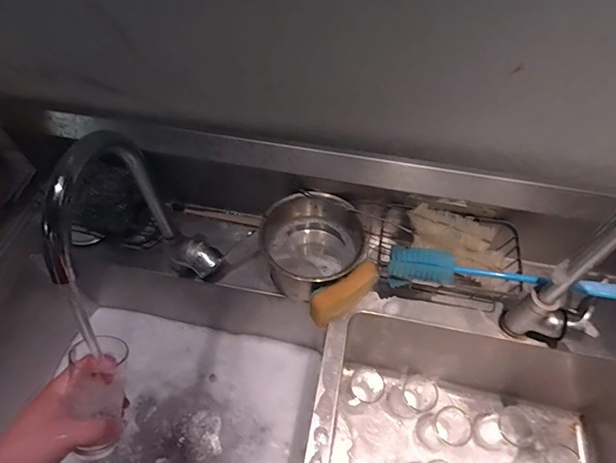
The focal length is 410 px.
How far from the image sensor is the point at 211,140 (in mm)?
605

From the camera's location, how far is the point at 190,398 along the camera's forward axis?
804 millimetres

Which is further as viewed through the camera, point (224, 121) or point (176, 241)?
point (224, 121)

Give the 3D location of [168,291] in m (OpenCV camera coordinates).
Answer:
(-0.279, 0.120, 0.820)

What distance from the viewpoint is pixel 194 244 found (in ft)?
2.075

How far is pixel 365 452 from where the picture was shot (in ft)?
2.570

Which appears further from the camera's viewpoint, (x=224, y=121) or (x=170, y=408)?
(x=170, y=408)

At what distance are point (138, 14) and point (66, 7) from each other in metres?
0.188

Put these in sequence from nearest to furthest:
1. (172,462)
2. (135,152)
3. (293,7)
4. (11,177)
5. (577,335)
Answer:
(135,152), (577,335), (293,7), (172,462), (11,177)

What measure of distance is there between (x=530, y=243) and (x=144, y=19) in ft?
2.555

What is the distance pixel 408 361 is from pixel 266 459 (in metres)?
0.322

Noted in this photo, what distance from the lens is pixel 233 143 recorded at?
0.625 meters

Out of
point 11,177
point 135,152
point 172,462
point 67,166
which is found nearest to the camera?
point 67,166

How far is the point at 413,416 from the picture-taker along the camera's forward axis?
2.654 feet

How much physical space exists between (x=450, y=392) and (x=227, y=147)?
0.657 meters

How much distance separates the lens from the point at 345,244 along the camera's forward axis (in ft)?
2.160

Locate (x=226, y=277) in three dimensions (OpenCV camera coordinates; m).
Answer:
(-0.136, 0.077, 0.678)

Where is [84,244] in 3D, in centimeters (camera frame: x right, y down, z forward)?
(-38.2, 2.3, 69.9)

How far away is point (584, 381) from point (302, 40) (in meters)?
0.807

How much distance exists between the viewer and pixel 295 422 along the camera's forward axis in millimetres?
755

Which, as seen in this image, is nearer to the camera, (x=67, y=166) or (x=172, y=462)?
(x=67, y=166)

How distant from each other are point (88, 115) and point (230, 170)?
24.9 cm

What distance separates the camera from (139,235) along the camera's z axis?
2.251 ft
